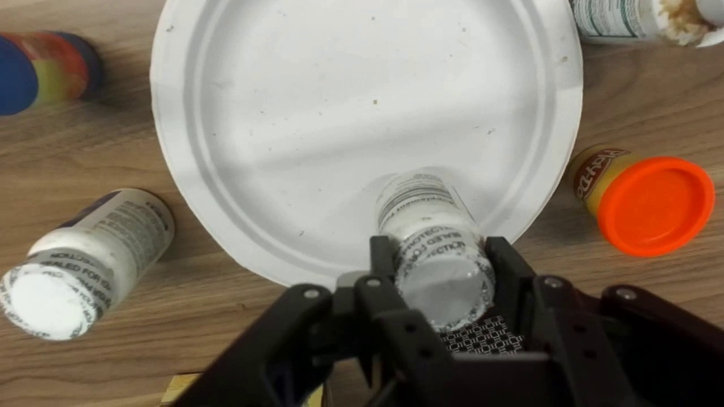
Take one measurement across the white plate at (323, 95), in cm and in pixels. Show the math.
True span ≈ 21.7 cm
Edges: (161, 143), (573, 143)
Apparent span = 573 - 161 = 412 px
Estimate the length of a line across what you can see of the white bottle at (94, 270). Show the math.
True span ≈ 4.4 cm
Edges: (58, 227), (120, 302)
Apparent span = sqrt((120 - 58)^2 + (302 - 227)^2) = 97 px
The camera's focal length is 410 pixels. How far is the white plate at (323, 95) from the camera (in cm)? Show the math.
Depth = focal length * true span / apparent span = 410 * 21.7 / 412 = 21.6 cm
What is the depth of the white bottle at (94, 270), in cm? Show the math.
Depth = focal length * true span / apparent span = 410 * 4.4 / 97 = 18.6 cm
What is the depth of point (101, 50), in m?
0.216
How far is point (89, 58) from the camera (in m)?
0.209
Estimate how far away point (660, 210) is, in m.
0.203
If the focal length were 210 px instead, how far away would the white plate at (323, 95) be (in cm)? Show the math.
Depth = focal length * true span / apparent span = 210 * 21.7 / 412 = 11.1 cm
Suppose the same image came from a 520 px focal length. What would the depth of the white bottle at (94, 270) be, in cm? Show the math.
Depth = focal length * true span / apparent span = 520 * 4.4 / 97 = 23.6 cm
